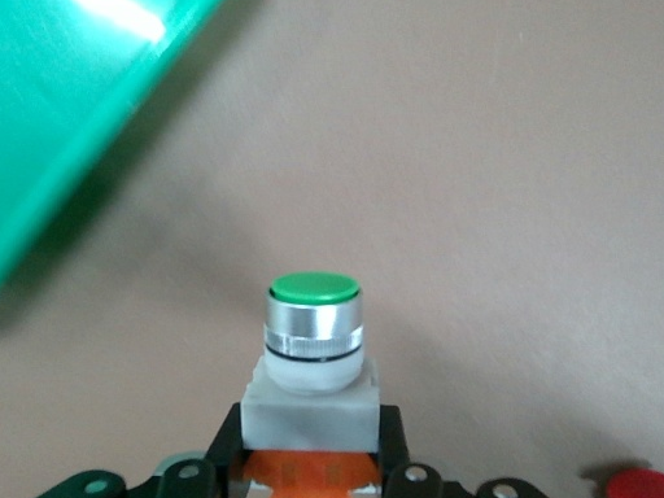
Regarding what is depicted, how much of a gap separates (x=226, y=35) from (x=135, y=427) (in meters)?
0.209

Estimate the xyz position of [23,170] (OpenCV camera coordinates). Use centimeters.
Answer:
(-15.5, -3.9, 25.7)

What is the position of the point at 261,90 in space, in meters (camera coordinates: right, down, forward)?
(-0.035, -0.079, 0.253)

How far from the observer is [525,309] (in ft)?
0.857

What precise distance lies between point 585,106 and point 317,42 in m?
0.139

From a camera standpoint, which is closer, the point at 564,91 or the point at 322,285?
the point at 322,285

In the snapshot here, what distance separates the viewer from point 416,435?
0.268m

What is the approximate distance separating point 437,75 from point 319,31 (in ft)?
0.204

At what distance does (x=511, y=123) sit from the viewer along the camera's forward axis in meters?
0.253

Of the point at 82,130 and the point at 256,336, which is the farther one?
the point at 256,336

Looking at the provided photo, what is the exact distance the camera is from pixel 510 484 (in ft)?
0.351

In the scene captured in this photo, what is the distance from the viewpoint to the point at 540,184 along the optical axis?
0.255 m

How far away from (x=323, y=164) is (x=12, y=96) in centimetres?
15.8

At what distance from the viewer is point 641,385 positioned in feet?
0.865

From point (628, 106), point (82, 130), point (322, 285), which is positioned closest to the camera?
point (322, 285)

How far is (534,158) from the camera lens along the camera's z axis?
0.254 m

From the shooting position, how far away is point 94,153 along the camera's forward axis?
23.2 centimetres

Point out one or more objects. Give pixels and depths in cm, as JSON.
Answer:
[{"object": "green button", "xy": [313, 362], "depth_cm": 12.9}]
